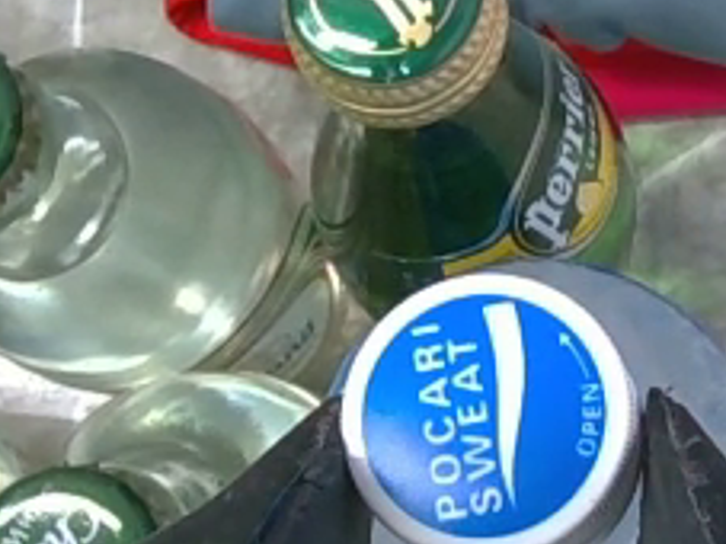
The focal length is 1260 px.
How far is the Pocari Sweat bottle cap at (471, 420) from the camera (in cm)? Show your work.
Real span ≈ 3.0 cm
Opposite edges: (343, 420), (634, 420)
Span in pixels = 634 − 343 = 291 px
Depth = focal length × real span / span in pixels = 1260 × 3.0 / 291 = 13.0 cm
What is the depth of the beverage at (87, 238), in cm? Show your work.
Real span ≈ 6.0 cm
Opposite edges: (74, 384), (104, 53)
Span in pixels = √((104 − 74)² + (384 − 53)²) = 332 px
Depth = focal length × real span / span in pixels = 1260 × 6.0 / 332 = 22.8 cm
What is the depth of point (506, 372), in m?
0.128
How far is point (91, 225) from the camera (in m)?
0.202
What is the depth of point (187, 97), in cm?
23.1
